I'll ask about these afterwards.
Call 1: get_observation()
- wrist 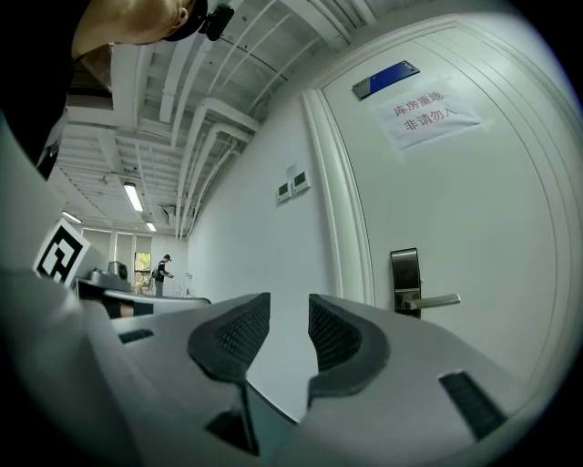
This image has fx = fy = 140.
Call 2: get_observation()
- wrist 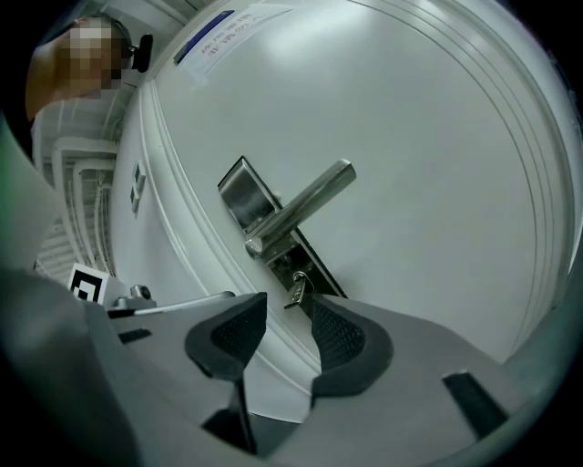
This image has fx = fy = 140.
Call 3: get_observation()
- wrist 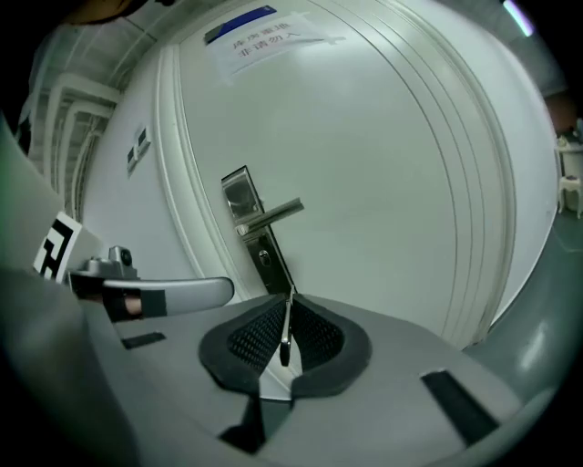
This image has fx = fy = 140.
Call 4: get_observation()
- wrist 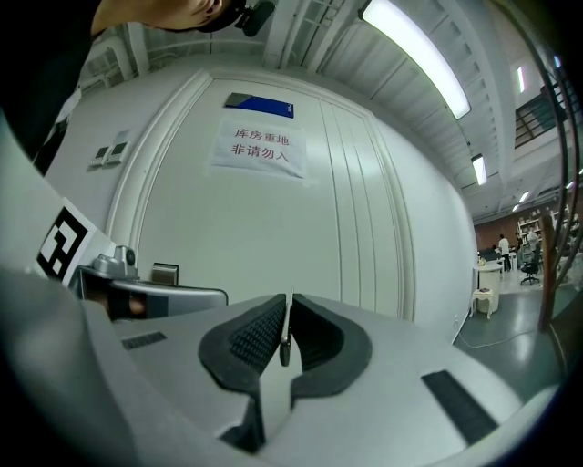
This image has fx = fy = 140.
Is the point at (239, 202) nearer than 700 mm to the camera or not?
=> yep
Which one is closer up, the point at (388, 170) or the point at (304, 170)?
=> the point at (304, 170)
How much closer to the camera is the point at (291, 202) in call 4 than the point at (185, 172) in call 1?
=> 909 mm
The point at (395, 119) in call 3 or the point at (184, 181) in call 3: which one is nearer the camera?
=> the point at (395, 119) in call 3
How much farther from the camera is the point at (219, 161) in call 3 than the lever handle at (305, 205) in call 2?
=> 172 mm
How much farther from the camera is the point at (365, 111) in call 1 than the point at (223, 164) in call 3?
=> 102 mm
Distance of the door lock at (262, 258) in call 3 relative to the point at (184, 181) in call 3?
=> about 284 mm
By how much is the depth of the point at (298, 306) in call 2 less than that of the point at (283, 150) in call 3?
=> 51 mm
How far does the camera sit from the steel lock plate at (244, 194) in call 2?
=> about 189 mm
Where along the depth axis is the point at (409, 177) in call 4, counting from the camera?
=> about 685 mm
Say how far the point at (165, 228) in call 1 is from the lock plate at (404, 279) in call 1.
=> about 5162 mm
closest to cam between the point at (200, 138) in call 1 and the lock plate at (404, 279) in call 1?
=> the lock plate at (404, 279) in call 1
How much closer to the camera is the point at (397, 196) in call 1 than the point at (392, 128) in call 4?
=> 514 mm
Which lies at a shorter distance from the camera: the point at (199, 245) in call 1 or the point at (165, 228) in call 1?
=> the point at (199, 245) in call 1
